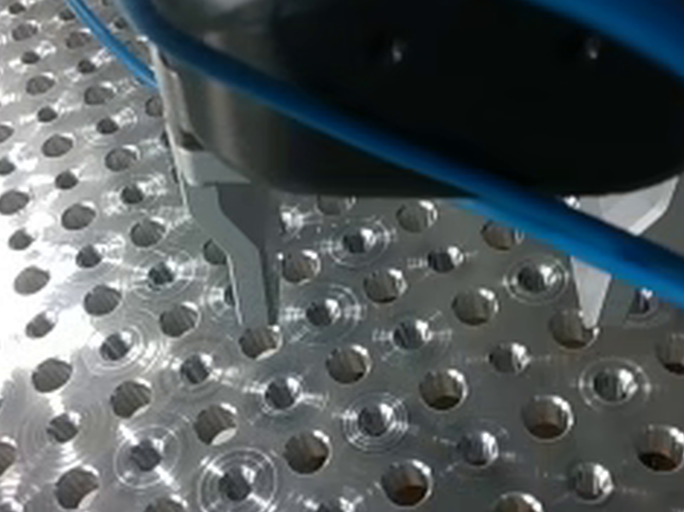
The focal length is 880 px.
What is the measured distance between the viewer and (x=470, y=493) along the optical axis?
156 mm

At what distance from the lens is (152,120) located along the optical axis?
0.771ft

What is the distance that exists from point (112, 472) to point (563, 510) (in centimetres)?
8.5

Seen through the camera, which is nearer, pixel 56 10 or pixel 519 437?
pixel 519 437

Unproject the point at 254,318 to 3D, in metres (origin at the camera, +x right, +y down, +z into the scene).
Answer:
(-0.017, 0.012, 0.173)

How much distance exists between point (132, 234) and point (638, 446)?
123 millimetres

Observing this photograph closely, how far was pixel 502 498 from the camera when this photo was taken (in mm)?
154

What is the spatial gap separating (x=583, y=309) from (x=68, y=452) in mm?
106

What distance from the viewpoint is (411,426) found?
166 mm

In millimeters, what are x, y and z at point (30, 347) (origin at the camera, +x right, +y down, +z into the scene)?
(-68, 20, 196)

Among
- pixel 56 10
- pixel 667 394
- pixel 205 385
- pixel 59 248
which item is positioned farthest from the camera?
pixel 56 10

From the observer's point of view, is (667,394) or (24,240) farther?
(24,240)

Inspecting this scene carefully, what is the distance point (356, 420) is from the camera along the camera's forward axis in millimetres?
169

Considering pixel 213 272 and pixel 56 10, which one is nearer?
pixel 213 272

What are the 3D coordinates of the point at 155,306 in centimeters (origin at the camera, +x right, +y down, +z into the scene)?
(-4.1, 1.1, 19.6)

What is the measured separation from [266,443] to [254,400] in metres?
0.010

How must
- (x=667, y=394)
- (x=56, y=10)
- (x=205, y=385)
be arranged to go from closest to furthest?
(x=667, y=394) → (x=205, y=385) → (x=56, y=10)

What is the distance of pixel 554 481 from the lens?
155 mm

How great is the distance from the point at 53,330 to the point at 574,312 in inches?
4.43

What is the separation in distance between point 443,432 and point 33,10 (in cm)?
19.4

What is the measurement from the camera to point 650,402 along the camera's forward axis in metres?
0.160

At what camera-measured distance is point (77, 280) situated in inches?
8.08

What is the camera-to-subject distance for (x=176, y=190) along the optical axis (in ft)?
0.712
